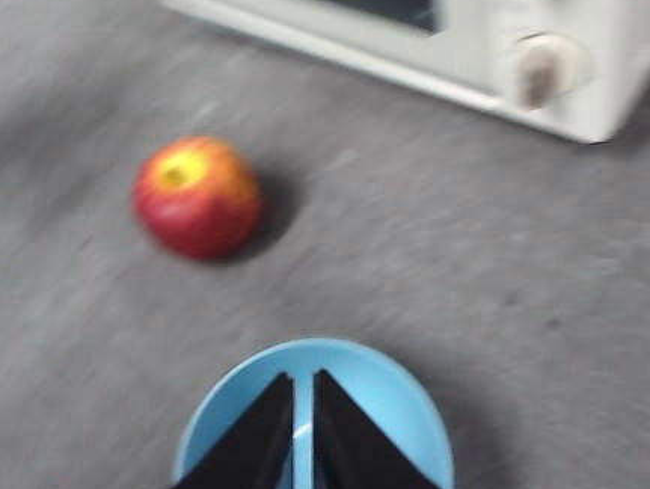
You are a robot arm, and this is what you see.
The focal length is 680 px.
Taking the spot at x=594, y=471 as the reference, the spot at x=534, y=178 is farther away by 0.091 metres.
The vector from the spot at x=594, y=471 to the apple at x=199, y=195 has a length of 0.245 metres.
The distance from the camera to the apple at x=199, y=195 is 0.387 metres.
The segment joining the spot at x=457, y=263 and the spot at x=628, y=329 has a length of 0.093 metres.
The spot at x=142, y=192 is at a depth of 0.397 metres.
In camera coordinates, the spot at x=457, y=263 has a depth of 0.393 metres.
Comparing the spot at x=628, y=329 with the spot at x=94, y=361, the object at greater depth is the spot at x=94, y=361.
